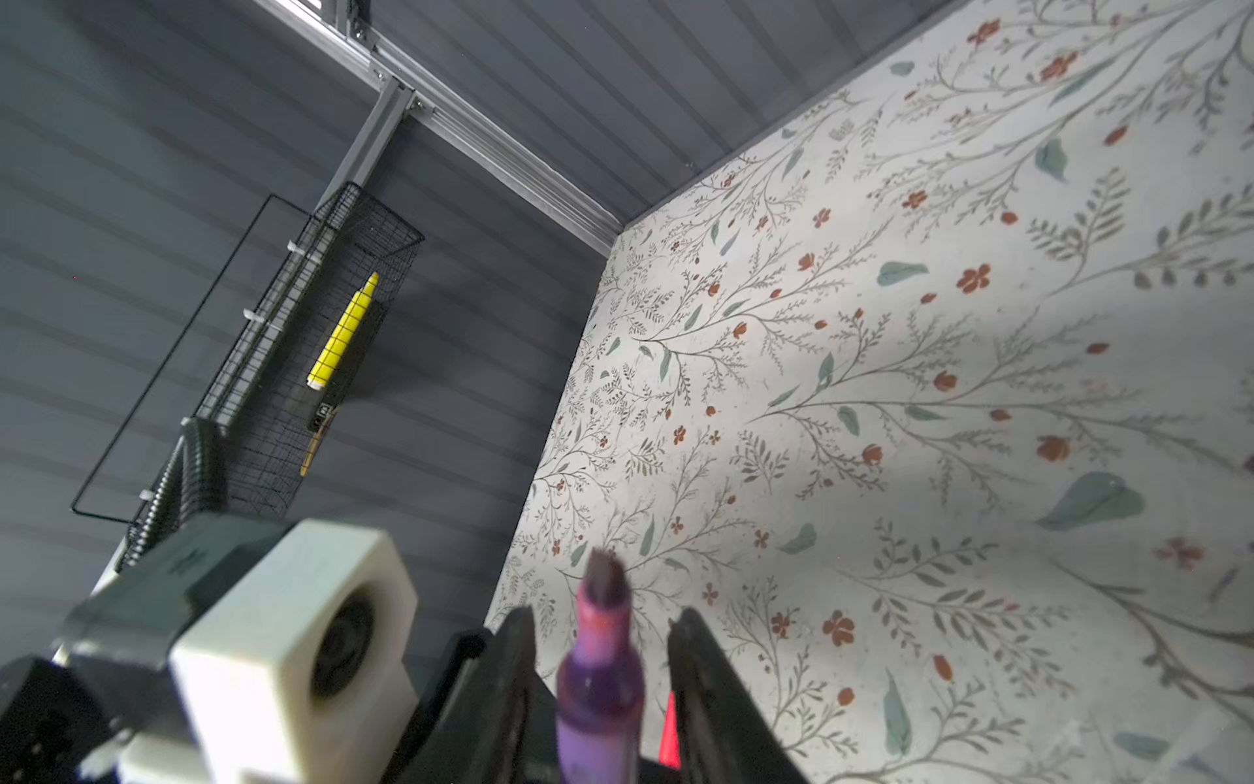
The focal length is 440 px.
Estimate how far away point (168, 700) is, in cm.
7.2
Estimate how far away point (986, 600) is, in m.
0.195
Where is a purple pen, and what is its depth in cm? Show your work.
Pixel: (602, 677)
Endpoints: (560, 665), (641, 665)
Size in pixels = 641 − 560 = 81 px
True size ≈ 1.3 cm
Distance = focal length × true size / size in pixels = 440 × 1.3 / 81 = 7.1 cm
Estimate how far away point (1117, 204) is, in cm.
21.2
